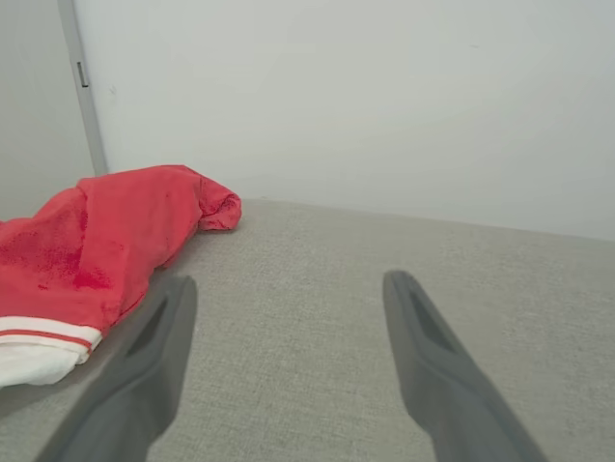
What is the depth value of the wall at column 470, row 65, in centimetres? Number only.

59.5

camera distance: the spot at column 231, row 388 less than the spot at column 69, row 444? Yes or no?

No

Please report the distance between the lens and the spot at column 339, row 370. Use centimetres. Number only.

28.2

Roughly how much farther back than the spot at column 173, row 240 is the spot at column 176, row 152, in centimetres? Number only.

37.9

